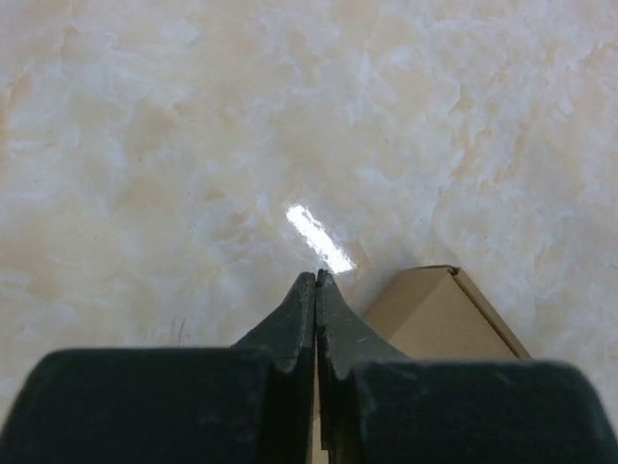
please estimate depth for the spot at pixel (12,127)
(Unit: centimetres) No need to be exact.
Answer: 20 cm.
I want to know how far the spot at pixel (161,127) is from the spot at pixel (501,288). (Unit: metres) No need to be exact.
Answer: 0.24 m.
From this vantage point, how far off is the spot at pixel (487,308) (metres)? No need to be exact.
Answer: 0.20 m.
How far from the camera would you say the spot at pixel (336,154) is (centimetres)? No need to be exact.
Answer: 25 cm.
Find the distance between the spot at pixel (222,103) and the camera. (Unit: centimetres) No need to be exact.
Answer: 23 cm.
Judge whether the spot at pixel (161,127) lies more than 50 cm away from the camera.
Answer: No.
